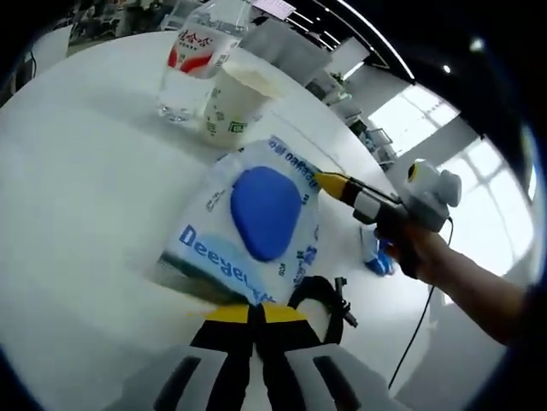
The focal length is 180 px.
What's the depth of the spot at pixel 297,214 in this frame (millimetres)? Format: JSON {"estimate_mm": 186}
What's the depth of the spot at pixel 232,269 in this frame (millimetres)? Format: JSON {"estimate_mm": 116}
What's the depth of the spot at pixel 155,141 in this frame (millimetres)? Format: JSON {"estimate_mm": 147}
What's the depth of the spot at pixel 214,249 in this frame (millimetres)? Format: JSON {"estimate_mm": 117}
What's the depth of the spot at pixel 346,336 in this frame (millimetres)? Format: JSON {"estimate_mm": 167}
